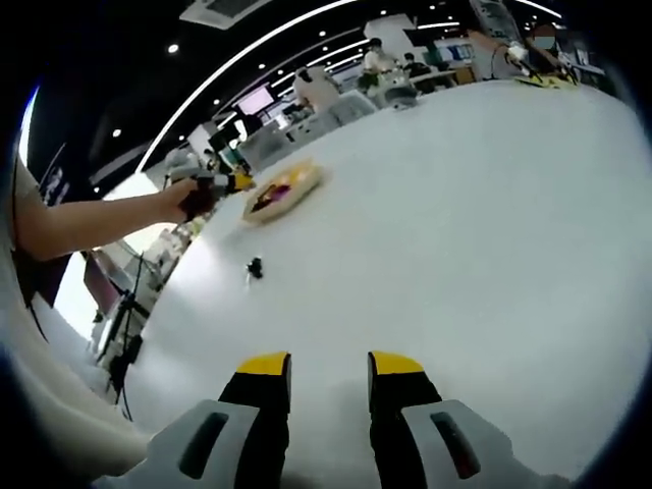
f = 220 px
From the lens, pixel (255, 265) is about 0.33 metres away.
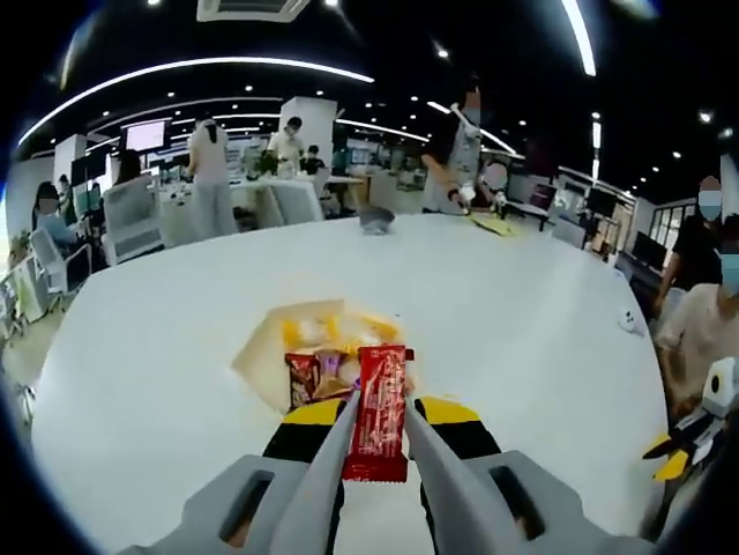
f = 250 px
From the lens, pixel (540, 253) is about 0.88 metres away.
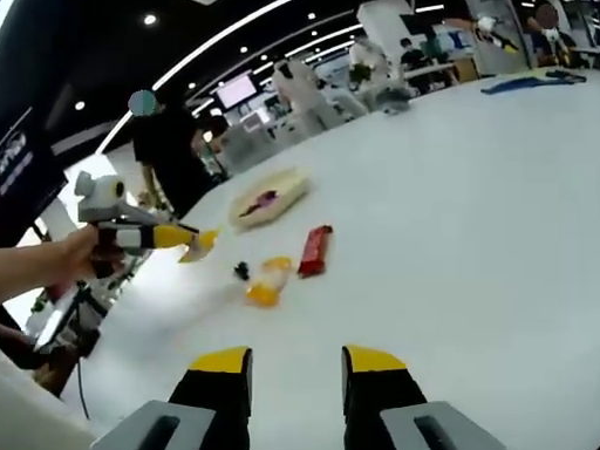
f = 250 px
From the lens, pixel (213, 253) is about 0.49 metres away.
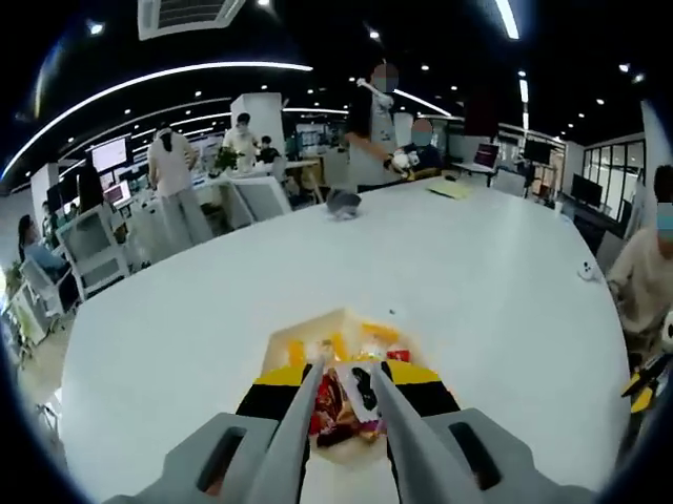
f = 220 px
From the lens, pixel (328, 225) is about 0.70 metres away.
